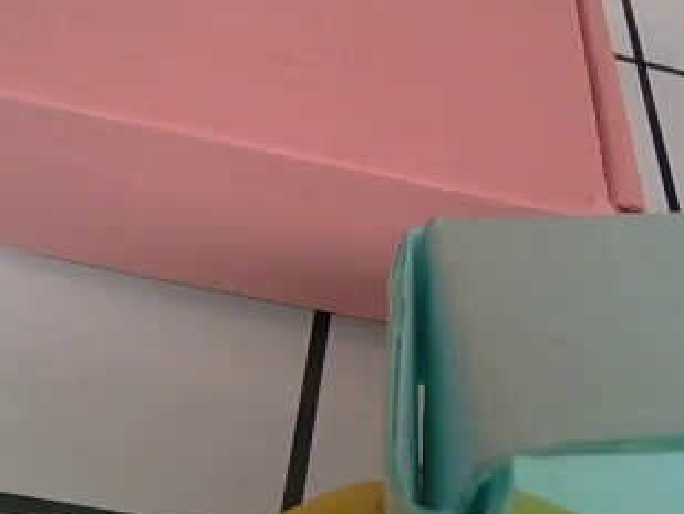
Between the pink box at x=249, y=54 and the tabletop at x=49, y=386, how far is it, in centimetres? Approx. 8.1 centimetres
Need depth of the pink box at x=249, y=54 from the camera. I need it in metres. Approx. 0.195 metres
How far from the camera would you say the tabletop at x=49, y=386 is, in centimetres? Approx. 18.2 centimetres
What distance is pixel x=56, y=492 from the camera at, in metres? Approx. 0.168 metres
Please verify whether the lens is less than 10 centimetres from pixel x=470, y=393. Yes
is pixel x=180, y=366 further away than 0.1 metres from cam Yes
